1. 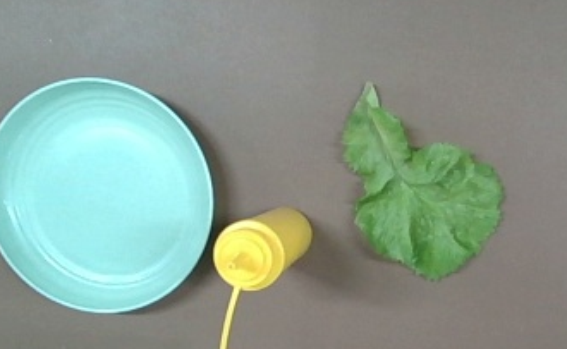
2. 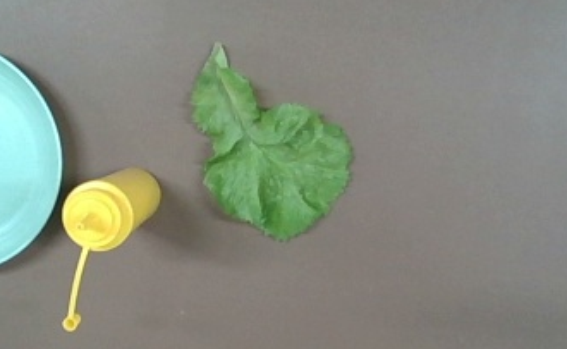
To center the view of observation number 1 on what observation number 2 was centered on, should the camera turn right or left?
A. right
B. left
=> A. right
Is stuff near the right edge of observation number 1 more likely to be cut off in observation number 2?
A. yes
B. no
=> B. no
